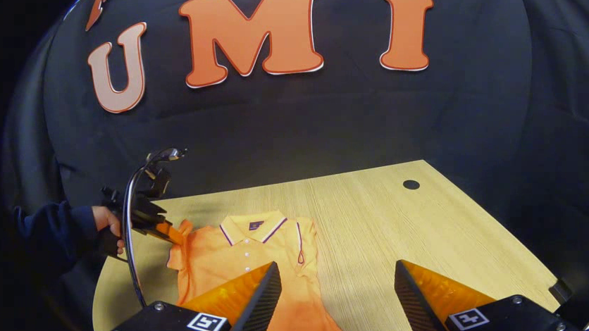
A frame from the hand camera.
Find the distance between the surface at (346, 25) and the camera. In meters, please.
0.450 m or so.
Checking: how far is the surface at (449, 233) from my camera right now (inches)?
Its depth is about 15.8 in.
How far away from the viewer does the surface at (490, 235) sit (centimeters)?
About 35.0 cm.
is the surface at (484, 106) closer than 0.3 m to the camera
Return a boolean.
False
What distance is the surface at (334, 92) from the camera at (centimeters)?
It's 56.4 cm away.
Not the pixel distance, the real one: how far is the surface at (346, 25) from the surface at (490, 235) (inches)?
Somewhere around 26.7 in.
